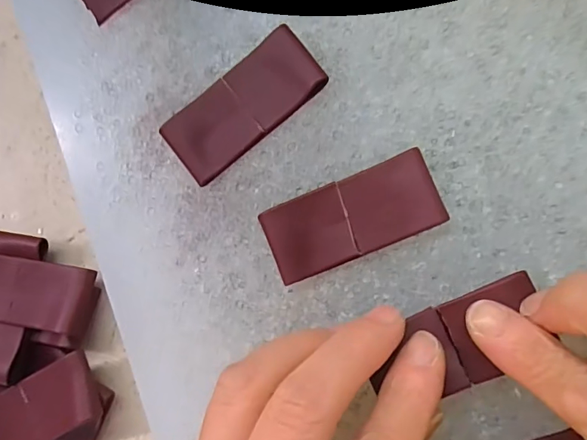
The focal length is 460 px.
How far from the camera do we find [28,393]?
0.597 feet

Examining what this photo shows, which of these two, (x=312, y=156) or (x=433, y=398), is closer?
(x=433, y=398)

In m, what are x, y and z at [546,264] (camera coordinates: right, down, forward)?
(0.083, 0.015, 0.151)

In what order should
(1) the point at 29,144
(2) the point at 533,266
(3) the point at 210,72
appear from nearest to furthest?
1. (2) the point at 533,266
2. (3) the point at 210,72
3. (1) the point at 29,144

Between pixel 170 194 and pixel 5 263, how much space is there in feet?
0.25

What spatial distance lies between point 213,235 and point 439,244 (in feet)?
0.27

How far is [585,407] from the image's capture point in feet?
0.39

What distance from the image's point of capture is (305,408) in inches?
4.53

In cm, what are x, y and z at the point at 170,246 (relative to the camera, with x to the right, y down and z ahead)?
(-4.7, 1.0, 17.3)

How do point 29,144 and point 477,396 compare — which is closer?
point 477,396

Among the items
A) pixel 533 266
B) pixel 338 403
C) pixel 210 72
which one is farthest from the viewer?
pixel 210 72

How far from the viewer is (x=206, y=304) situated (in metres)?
0.17

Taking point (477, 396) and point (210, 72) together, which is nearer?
point (477, 396)

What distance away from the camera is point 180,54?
17.8 centimetres

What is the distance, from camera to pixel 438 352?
0.14m

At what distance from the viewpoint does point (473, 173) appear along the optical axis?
0.515 feet

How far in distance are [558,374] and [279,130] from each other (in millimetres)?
117

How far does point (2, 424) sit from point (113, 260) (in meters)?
0.08

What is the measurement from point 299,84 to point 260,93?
0.050 ft

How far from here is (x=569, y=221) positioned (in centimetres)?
15.1

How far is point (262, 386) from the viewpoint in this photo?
12.5 centimetres

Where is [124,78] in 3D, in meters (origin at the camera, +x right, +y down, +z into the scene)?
(-0.068, -0.057, 0.182)

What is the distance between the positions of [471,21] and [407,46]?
23 mm
